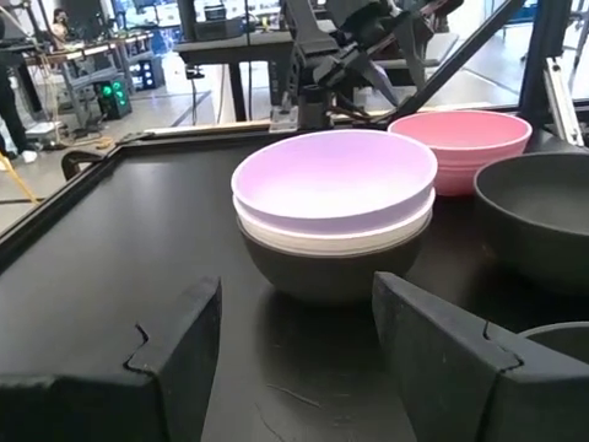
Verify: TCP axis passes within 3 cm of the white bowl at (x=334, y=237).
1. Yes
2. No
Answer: 2
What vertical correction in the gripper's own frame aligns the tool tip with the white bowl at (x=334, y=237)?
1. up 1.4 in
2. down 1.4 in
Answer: 2
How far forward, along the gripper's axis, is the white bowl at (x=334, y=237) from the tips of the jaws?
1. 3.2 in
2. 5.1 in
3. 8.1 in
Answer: 2
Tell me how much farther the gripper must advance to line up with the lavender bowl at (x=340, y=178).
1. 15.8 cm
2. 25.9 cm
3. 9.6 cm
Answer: 2
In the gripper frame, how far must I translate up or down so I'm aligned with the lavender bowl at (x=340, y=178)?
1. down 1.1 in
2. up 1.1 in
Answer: 1
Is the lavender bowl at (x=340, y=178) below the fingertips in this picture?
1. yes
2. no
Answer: 2
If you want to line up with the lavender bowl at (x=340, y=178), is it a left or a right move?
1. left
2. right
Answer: 2
